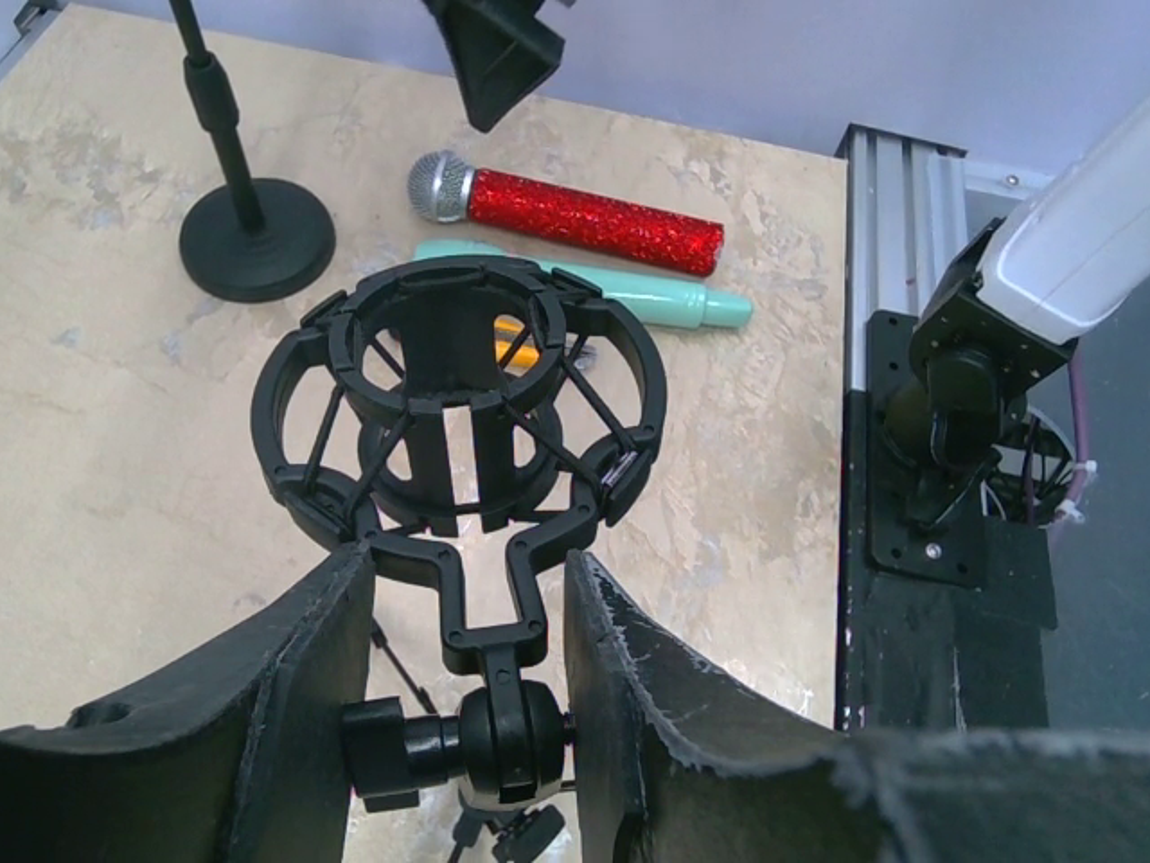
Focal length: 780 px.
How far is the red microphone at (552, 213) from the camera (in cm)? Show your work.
True size ≈ 22.8 cm
Edges: (409, 178), (717, 255)
Size in pixels = sqrt((717 - 409)^2 + (255 - 178)^2) = 317 px
Distance = focal length * true size / size in pixels = 780 * 22.8 / 317 = 56.1 cm
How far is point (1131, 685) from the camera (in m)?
0.439
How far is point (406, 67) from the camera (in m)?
0.695
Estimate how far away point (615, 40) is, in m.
0.639
